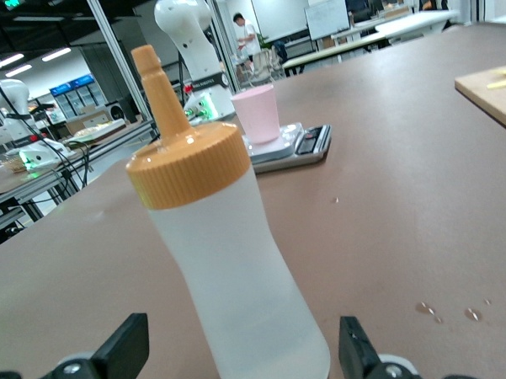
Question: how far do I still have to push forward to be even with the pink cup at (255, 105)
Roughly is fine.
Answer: 0.38 metres

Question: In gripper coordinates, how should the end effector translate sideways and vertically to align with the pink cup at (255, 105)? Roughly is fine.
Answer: Left: 0.01 metres, then up: 0.17 metres

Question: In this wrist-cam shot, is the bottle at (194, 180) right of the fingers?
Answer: No

